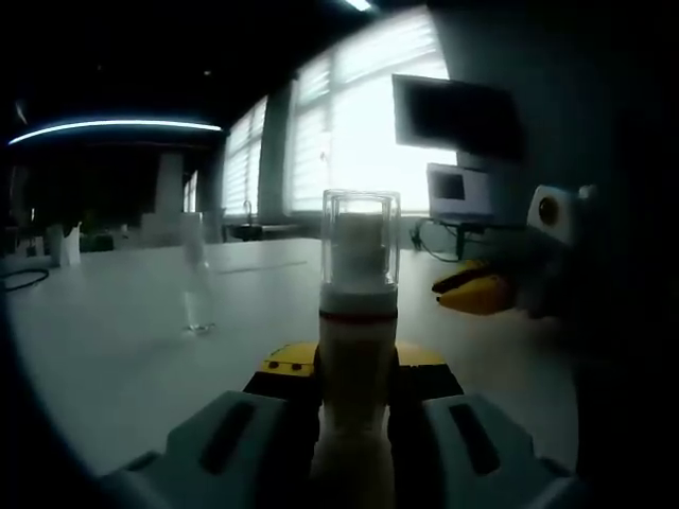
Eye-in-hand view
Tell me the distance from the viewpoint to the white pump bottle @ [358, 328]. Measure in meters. 0.09 meters
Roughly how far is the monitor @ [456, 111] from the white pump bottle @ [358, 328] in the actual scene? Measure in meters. 1.09 meters
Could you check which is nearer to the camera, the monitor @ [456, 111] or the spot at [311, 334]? the spot at [311, 334]
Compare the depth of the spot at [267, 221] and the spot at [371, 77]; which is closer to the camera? the spot at [371, 77]
